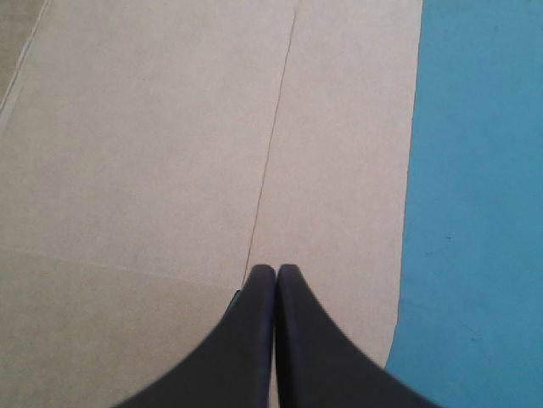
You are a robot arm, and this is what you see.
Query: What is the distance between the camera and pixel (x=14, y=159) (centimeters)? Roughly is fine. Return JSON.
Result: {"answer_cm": 28}
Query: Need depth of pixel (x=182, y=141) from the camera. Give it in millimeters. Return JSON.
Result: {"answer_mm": 295}
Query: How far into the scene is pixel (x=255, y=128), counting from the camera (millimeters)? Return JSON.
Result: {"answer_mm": 300}
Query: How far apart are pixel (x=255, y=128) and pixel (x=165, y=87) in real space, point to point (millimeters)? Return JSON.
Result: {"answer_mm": 73}
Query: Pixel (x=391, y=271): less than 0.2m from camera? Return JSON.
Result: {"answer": false}
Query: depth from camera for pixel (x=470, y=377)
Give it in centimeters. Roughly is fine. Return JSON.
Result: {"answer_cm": 25}
